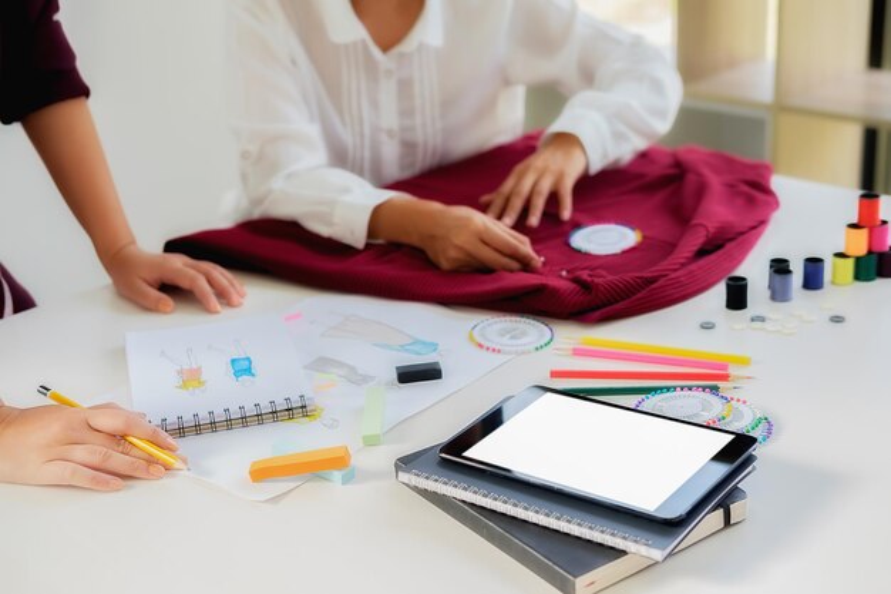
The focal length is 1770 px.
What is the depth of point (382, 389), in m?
1.546
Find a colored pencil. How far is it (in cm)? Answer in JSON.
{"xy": [644, 375], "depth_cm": 154.4}
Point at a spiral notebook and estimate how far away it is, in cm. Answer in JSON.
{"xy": [557, 504], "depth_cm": 132.1}
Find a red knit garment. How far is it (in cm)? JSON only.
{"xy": [567, 284], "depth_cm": 168.3}
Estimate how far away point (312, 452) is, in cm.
143.2
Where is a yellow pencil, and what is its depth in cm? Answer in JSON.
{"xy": [665, 349], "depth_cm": 159.0}
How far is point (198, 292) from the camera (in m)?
1.771
